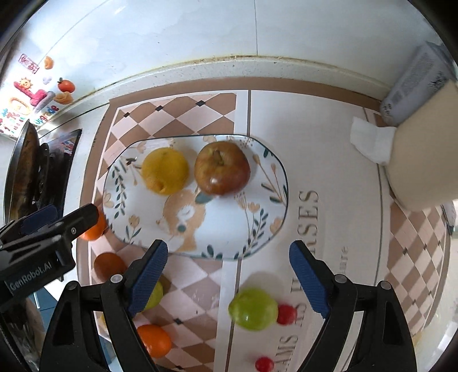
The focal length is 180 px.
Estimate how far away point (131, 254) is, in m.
0.244
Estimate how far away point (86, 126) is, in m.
0.323
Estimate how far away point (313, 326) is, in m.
0.186
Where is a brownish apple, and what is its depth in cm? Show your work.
Position in the image: (221, 168)
Opposite edges: (194, 173), (248, 162)
Apparent size = sqrt((248 - 194)**2 + (173 - 162)**2) = 55 px
Physical size ~ 6.0 cm
Depth = focal length * physical size / apparent size = 180 * 6.0 / 55 = 19.6 cm
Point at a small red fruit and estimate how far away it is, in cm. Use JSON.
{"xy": [286, 317], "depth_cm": 17.6}
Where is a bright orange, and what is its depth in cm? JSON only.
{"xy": [151, 336], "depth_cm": 17.8}
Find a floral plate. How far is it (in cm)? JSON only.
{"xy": [232, 226], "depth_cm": 22.4}
